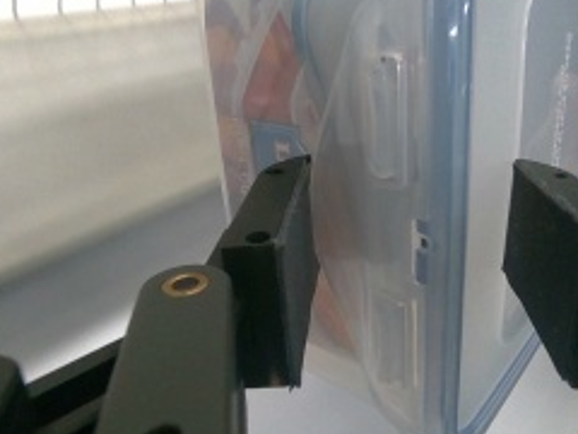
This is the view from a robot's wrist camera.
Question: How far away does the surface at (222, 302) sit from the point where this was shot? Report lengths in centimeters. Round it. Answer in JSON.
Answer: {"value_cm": 7}

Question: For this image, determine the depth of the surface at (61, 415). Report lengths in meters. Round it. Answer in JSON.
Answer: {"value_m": 0.07}

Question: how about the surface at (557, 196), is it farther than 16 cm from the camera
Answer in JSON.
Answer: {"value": false}

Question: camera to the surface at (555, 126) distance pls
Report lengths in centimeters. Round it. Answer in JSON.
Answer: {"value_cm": 16}

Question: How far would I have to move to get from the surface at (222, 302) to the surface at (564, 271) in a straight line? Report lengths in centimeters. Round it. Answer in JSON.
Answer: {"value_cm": 6}

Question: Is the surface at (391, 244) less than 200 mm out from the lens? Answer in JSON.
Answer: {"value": true}

